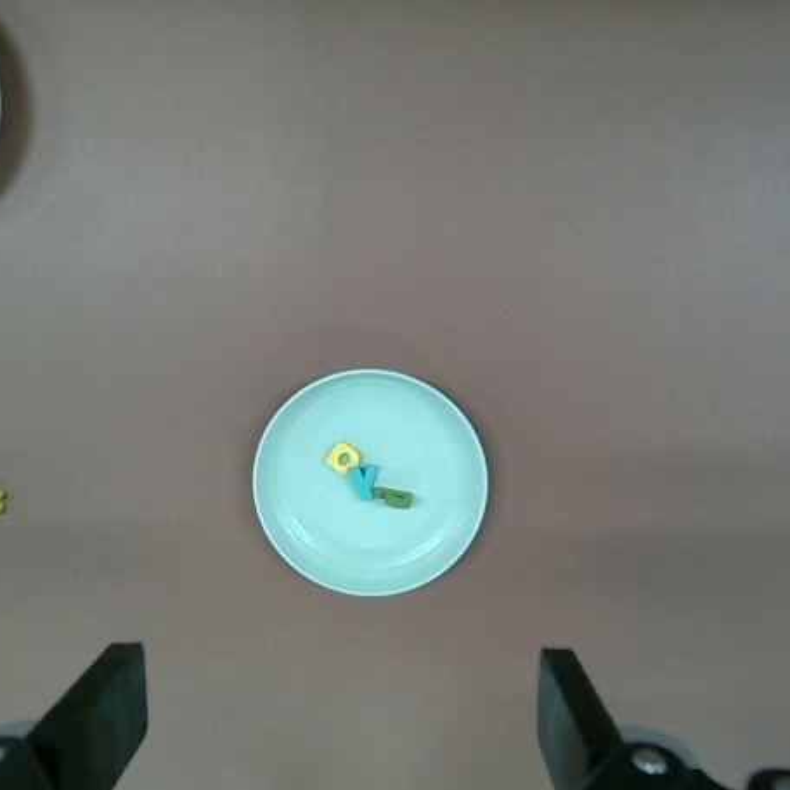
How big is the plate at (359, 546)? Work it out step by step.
Real span ≈ 19.9 cm
Edge pixels: (253, 482), (487, 482)
Span in pixels = 487 - 253 = 234 px
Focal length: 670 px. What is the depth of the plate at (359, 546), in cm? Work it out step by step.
Distance = focal length · real span / span in pixels = 670 · 19.9 / 234 = 57.0 cm
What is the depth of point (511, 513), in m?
0.595
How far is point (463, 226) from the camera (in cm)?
55.3
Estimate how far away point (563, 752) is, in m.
0.126
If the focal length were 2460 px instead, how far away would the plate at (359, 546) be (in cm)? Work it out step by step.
Distance = focal length · real span / span in pixels = 2460 · 19.9 / 234 = 209.2 cm
